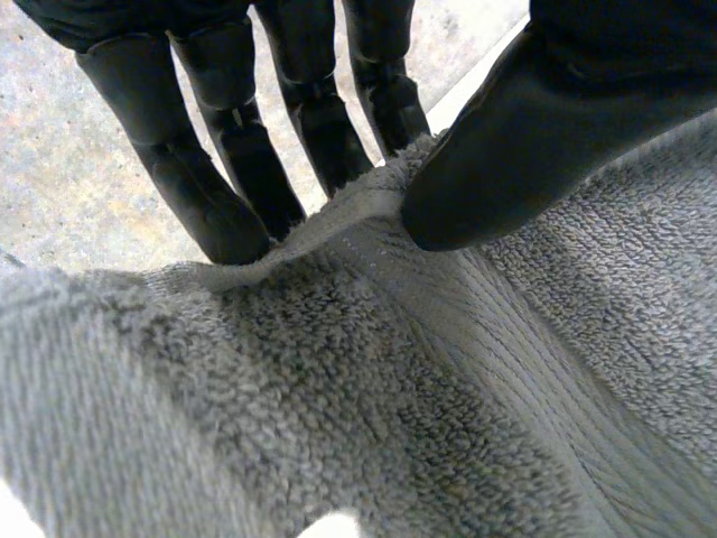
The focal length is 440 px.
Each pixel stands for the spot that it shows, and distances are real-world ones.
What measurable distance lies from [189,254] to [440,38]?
485 mm

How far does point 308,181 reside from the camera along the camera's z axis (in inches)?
24.32

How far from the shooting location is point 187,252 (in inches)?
22.50

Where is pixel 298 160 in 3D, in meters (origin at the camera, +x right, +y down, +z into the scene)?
(-0.084, -0.155, 0.607)

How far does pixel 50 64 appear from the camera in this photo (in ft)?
1.572

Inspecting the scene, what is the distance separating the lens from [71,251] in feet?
1.706

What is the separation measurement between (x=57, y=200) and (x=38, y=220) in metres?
0.031

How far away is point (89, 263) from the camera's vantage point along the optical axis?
53.0 cm

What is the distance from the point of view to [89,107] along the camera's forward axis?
19.70 inches

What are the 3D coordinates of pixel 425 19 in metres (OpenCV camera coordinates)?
(0.097, -0.374, 0.644)

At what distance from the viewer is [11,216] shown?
491 mm

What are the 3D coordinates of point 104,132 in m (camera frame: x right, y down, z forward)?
(-0.299, -0.164, 0.511)

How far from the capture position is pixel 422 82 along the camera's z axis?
0.661 m

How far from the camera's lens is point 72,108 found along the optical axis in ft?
1.621
